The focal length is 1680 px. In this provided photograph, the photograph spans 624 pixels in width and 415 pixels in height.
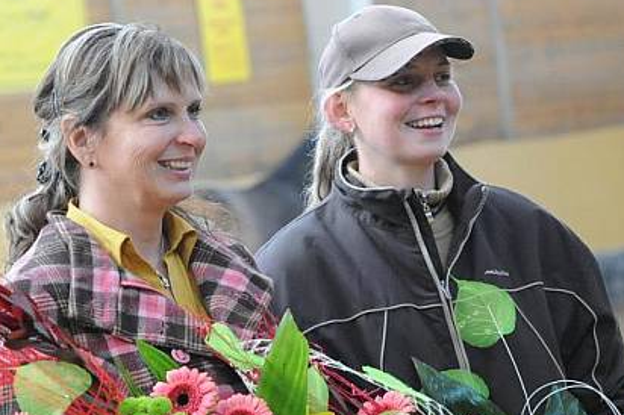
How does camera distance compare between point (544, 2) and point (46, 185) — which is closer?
point (46, 185)

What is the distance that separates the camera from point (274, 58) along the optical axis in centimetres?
1360

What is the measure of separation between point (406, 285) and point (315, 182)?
428mm

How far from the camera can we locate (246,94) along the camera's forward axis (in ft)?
43.8

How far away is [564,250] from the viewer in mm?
2738

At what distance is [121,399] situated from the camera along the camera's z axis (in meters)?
2.06

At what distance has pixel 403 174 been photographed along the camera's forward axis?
272 cm

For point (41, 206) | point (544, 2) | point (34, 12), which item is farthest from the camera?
point (544, 2)

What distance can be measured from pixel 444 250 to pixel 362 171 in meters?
0.22

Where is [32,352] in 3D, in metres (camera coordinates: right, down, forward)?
(-0.35, 0.18, 2.09)

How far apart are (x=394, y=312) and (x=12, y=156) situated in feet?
31.6

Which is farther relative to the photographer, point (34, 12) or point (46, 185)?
point (34, 12)

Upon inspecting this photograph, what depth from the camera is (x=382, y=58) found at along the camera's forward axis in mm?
2709

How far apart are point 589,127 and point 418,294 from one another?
13883 mm

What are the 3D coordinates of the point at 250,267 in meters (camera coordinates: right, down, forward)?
(-0.09, 0.09, 2.47)

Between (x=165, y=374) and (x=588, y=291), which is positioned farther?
(x=588, y=291)

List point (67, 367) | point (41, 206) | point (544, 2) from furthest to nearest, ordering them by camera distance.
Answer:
point (544, 2) > point (41, 206) > point (67, 367)

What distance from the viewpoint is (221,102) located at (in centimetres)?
1318

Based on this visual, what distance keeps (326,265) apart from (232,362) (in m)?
0.53

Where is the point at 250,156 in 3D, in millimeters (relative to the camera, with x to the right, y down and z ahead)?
(-486, -402, 13359)

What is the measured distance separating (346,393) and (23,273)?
18.6 inches

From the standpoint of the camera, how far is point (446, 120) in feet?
8.95

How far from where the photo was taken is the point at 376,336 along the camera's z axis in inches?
101
